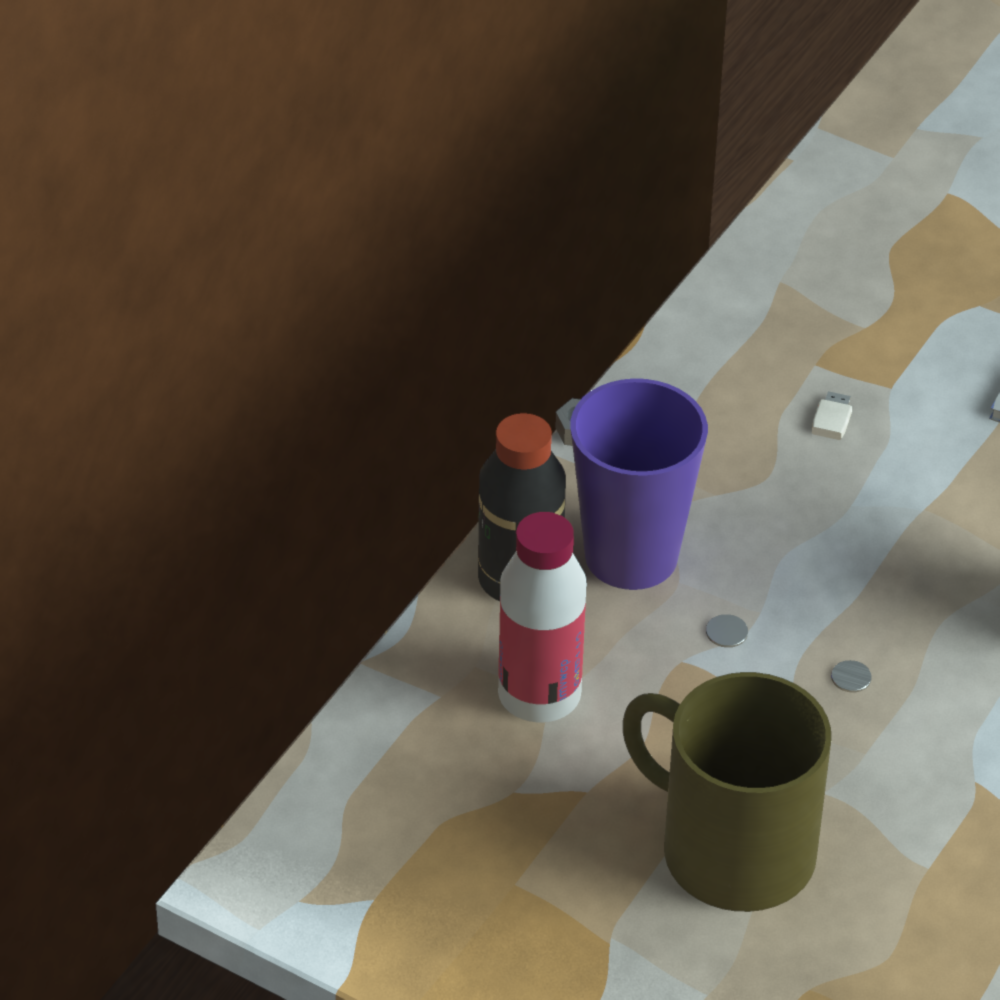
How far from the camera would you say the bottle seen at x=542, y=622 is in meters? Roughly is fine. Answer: 1.9
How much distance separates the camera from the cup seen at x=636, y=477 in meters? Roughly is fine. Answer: 2.0
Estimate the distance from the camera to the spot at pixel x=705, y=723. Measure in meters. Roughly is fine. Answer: 1.9
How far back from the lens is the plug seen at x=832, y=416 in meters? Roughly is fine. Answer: 2.2
